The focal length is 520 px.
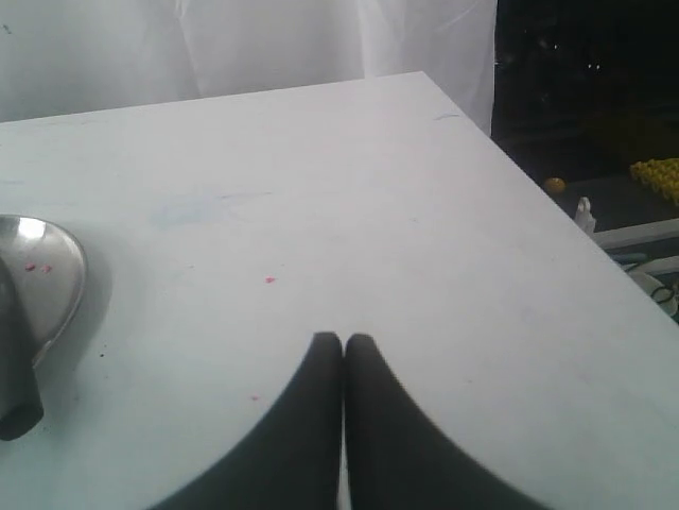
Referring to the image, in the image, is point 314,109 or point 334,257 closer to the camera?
point 334,257

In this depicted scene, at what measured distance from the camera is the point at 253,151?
55.4 centimetres

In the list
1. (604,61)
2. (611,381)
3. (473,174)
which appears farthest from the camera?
(604,61)

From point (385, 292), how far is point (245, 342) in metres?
0.101

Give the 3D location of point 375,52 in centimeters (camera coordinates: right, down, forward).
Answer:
(5.0, -24.3, 71.9)

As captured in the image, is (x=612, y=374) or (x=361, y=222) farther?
(x=361, y=222)

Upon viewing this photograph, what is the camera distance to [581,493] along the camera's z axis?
9.71 inches

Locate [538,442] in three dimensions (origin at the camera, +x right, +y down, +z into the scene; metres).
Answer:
(0.102, 0.108, 0.269)

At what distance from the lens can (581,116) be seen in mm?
1933

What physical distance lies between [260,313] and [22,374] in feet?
0.473

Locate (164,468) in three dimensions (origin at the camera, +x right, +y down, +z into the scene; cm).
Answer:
(-9.1, 12.5, 27.7)

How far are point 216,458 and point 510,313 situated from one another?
0.198 meters

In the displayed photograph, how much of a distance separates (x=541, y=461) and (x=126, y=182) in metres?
0.434

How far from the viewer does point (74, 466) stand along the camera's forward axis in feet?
0.925

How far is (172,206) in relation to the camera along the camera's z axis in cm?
47.7

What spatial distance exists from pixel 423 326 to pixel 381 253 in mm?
81

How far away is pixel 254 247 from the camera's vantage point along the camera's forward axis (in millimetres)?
419

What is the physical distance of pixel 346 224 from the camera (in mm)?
435

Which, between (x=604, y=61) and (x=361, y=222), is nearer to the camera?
(x=361, y=222)

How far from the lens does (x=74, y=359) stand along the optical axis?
34.2 centimetres

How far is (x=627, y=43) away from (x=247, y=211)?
1.974 metres

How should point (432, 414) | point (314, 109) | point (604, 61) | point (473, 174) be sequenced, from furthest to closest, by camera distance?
point (604, 61) → point (314, 109) → point (473, 174) → point (432, 414)

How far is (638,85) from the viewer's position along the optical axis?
6.651ft
